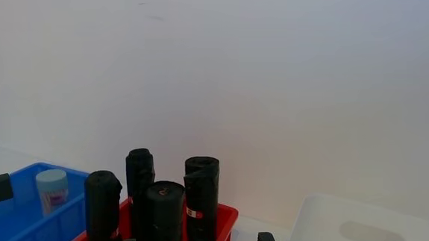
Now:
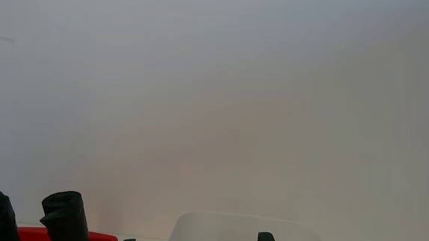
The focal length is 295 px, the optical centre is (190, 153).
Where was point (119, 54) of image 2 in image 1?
[262, 34]
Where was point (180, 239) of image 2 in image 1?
[304, 222]
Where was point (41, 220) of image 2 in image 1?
[184, 177]
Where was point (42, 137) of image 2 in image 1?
[173, 110]
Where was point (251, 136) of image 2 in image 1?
[393, 127]
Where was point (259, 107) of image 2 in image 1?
[409, 97]
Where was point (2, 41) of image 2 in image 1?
[155, 21]
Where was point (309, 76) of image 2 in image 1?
out of view
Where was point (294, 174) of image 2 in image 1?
out of view
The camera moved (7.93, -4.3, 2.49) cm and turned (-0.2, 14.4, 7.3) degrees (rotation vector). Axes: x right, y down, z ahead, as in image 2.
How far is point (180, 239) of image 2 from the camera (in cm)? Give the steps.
Same point in image 1: (304, 222)
Lens distortion: small
Corrected for the turn = (304, 222) rotated by (0.2, -14.4, -7.3) degrees = (232, 207)
Disparity in x = 232 - 180 = 52 px
Pixels from centre = 232 - 190 = 42 px
Depth = (focal length * move right - pixels from centre * move ahead) / disparity = (295 * 7.93 - 42 * 2.49) / 52 = (2339.35 - 104.58) / 52 = 2234.77 / 52 = 43.0 cm
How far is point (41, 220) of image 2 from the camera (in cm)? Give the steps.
Same point in image 1: (184, 177)
Lens distortion: small
Corrected for the turn = (184, 177) rotated by (0.2, -14.4, -7.3) degrees = (111, 182)
Disparity in x = 111 - 41 = 70 px
Pixels from centre = 111 - 190 = -79 px
Depth = (focal length * move right - pixels from centre * move ahead) / disparity = (295 * 7.93 - (-79) * 2.49) / 70 = (2339.35 - (-196.71)) / 70 = 2536.06 / 70 = 36.2 cm
